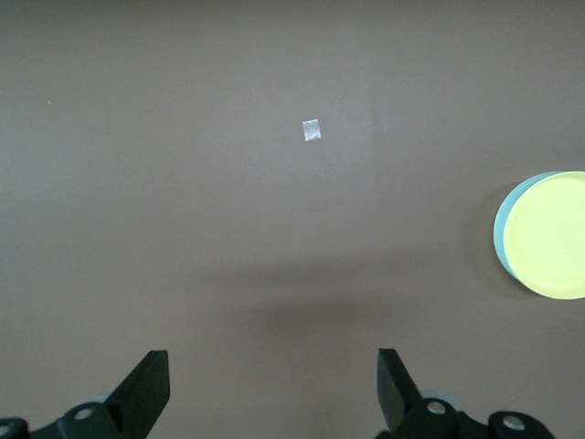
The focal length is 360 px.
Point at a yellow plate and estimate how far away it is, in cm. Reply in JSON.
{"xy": [545, 224], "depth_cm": 52.4}
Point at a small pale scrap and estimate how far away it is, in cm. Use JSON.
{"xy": [312, 130], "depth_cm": 53.8}
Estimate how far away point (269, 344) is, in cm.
57.9
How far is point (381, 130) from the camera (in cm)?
53.2
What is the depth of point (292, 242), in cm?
55.8
